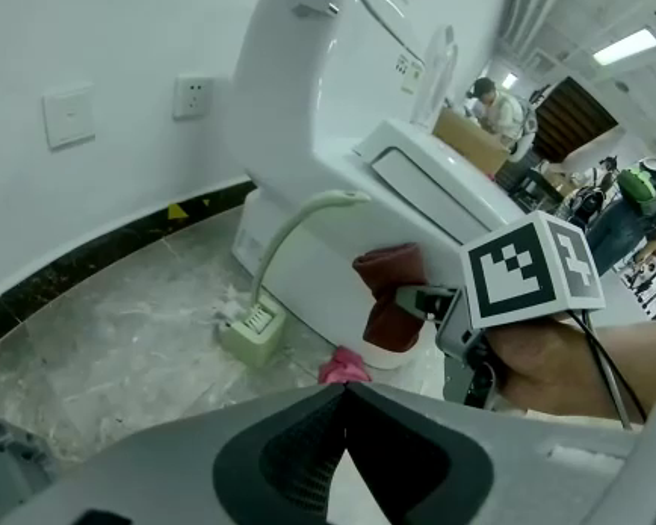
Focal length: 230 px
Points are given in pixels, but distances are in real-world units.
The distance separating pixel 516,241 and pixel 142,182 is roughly 25.4 inches.
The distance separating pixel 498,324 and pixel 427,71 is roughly 43.8 inches.
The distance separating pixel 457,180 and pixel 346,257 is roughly 9.2 inches.
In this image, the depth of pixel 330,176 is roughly 11.3 inches.
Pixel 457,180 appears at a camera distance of 8.6 inches.
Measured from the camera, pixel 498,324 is 4.6 inches away.
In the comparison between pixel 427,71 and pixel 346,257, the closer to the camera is pixel 346,257.
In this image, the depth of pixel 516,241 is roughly 4.7 inches.
